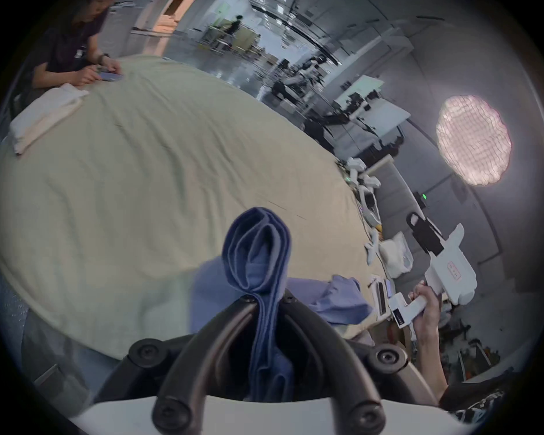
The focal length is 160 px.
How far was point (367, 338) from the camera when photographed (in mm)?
425

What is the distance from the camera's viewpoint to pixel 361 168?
99.8 cm

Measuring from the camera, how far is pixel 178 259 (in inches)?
8.84

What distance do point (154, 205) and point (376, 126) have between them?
347.0 centimetres

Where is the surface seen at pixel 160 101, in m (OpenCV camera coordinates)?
(-0.346, -0.363, 0.345)

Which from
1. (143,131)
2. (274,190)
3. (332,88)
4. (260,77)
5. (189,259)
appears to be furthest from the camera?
(332,88)

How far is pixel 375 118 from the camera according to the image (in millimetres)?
2432

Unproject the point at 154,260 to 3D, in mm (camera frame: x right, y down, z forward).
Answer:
(-175, 63, 199)

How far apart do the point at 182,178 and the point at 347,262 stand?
0.573 m

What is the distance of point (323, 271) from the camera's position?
16.98 inches

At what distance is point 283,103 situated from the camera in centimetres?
285.3

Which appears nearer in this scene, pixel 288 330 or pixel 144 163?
pixel 288 330

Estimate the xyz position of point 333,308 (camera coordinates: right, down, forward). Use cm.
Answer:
(14.2, 21.0, 32.5)

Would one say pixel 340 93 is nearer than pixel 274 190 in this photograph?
No

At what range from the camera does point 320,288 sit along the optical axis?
36.4cm

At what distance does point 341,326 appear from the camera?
0.370m

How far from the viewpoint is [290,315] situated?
0.243ft

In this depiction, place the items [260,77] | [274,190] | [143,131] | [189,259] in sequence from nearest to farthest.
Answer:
[189,259] < [143,131] < [274,190] < [260,77]

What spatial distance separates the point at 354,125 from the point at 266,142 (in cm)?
343.0

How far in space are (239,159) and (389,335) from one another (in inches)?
103.61

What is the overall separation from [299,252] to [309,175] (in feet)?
1.285

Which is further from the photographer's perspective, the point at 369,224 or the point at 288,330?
the point at 369,224

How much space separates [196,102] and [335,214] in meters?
0.695
